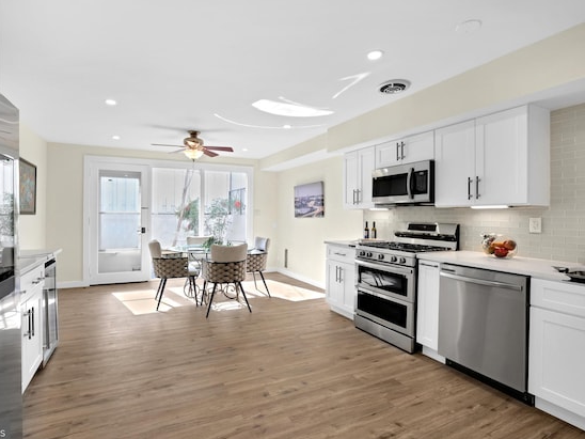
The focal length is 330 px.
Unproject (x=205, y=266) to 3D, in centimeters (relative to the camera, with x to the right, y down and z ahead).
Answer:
(-118, 63, 444)

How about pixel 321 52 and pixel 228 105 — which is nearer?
pixel 321 52

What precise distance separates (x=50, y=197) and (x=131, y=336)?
3.66 m

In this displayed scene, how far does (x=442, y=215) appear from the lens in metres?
3.73

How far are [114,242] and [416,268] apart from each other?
5345 millimetres

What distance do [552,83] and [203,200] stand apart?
581 cm

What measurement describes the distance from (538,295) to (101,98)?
4.35 m

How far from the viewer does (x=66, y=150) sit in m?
5.70

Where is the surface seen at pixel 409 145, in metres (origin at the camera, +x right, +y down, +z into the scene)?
(1.28, -0.81, 3.72)

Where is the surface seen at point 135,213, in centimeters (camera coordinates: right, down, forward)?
(-300, -12, 619)

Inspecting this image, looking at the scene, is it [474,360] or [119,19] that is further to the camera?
[474,360]

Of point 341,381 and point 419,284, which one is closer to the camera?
point 341,381

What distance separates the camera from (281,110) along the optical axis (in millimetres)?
4036

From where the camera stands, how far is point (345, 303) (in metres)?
4.24

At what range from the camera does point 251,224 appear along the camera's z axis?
7.24 metres

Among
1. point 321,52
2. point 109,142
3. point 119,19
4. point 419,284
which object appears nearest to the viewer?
point 119,19

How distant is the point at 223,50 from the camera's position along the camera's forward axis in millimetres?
2547

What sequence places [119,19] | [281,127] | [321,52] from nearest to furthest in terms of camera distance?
[119,19]
[321,52]
[281,127]

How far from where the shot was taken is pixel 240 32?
2297 millimetres

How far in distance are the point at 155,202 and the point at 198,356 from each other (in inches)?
165

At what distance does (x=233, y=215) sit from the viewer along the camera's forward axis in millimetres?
7177

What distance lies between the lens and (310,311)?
4.53 metres

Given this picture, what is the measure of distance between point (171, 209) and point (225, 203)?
1132 millimetres
